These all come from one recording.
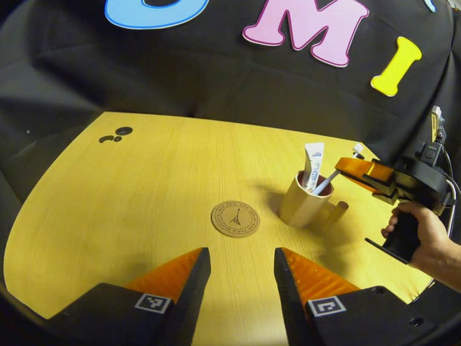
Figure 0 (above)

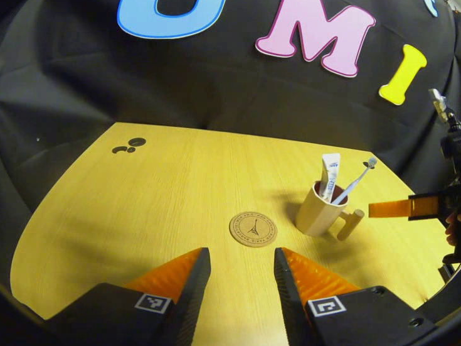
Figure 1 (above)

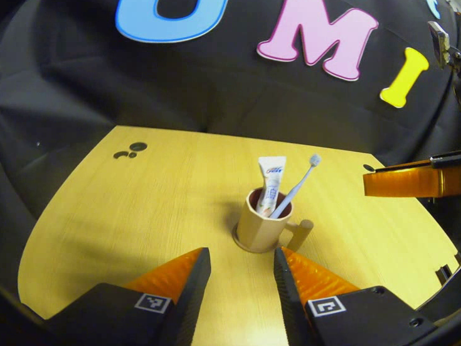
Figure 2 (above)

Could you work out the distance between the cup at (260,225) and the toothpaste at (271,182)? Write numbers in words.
seven centimetres

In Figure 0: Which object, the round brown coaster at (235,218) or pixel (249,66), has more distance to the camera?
pixel (249,66)

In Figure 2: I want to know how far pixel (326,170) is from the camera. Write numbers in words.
sixty-one centimetres

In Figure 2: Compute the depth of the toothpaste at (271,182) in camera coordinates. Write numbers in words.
thirty centimetres

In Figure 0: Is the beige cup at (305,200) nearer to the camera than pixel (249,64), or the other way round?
the beige cup at (305,200)

